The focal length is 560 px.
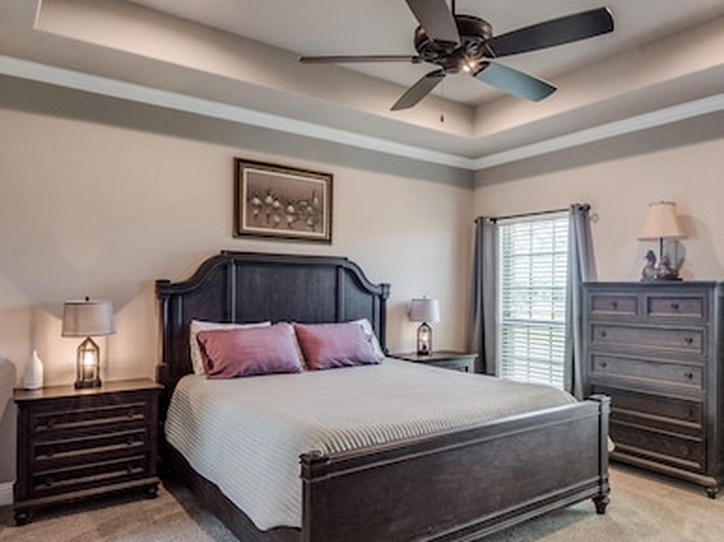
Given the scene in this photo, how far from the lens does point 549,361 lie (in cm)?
511

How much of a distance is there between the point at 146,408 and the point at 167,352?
1.81 ft

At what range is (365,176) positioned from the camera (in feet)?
17.0

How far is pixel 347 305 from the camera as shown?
16.1ft

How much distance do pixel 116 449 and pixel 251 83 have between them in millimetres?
2529

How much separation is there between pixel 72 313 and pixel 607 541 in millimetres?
3333

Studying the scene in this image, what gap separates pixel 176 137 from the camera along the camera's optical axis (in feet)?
14.1

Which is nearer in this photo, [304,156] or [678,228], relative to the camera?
[678,228]

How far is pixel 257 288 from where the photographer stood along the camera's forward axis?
4507 millimetres

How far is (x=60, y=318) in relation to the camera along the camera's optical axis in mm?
3831

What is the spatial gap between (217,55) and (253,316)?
188 cm

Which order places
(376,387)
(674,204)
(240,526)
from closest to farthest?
(240,526) < (376,387) < (674,204)

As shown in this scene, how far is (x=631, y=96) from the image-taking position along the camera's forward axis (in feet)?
12.9

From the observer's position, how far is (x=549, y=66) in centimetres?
426

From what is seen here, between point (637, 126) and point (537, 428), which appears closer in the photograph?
point (537, 428)

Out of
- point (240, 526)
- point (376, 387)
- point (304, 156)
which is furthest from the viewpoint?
point (304, 156)

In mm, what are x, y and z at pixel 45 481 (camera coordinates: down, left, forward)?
(1201, 1777, 3319)

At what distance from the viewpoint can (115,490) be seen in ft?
11.4

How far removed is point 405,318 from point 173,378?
2.18 meters

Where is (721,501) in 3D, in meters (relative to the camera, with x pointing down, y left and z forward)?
(1.45, -2.25, 3.29)

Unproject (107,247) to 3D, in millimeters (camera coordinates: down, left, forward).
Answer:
(-149, 1712, 4022)

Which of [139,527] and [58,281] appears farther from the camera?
[58,281]

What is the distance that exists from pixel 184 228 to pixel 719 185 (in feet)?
12.7
